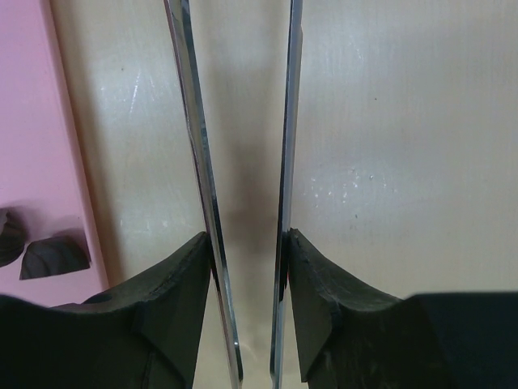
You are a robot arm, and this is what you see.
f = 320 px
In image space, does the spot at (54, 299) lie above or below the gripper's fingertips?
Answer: below
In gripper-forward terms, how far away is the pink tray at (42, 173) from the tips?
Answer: 2.4 centimetres
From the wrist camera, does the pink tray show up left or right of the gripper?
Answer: left
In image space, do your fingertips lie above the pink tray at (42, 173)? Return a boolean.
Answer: false
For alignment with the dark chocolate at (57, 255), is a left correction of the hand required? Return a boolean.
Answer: true
